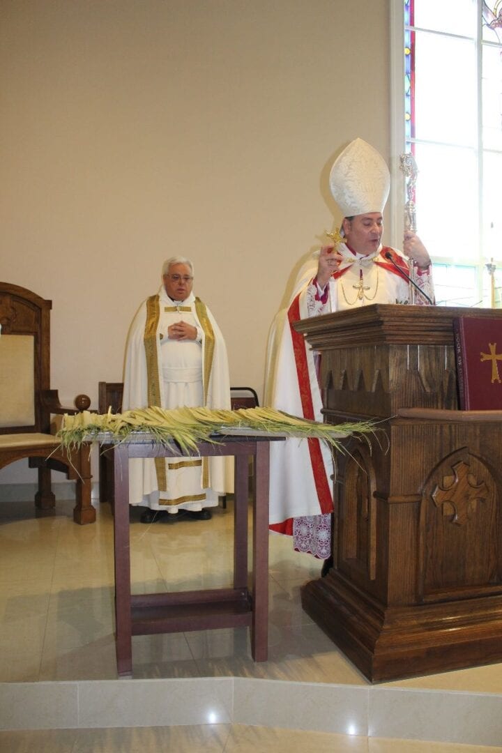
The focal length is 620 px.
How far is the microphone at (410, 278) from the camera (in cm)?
234.0
